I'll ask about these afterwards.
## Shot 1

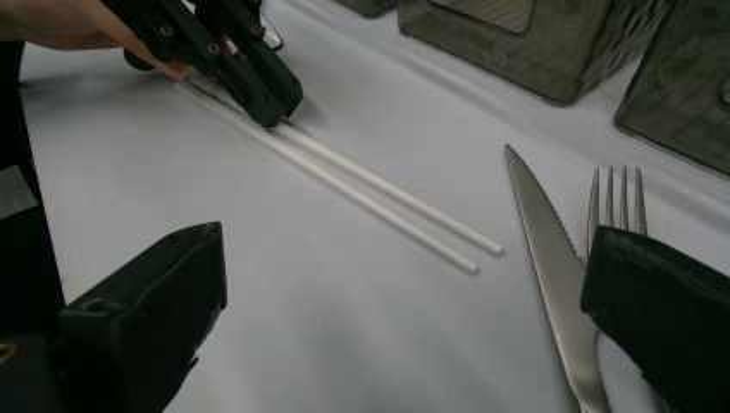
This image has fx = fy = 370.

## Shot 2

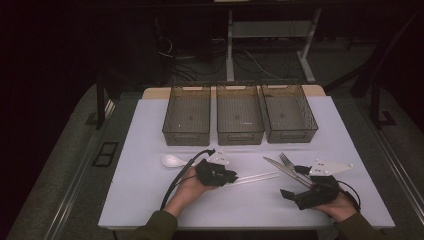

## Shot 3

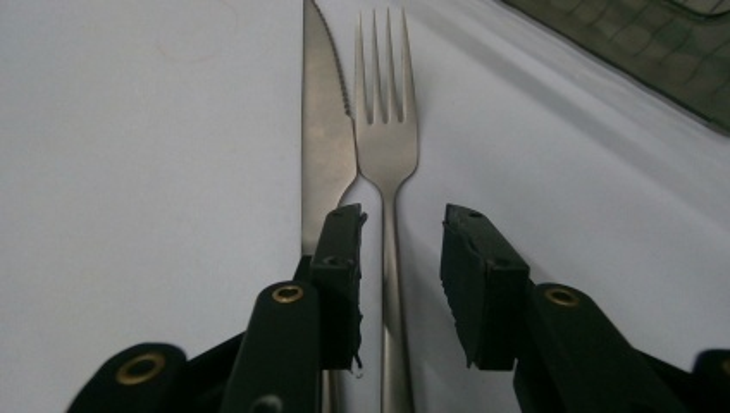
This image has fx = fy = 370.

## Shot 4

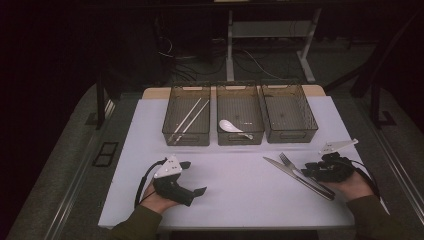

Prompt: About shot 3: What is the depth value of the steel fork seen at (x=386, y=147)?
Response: About 14.1cm.

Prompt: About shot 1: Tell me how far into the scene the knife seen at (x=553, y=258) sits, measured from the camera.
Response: The depth is 15.8cm.

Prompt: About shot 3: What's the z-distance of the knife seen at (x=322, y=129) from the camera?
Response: The depth is 14.6cm.

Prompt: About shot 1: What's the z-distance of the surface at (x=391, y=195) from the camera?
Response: Maybe 19.3cm.

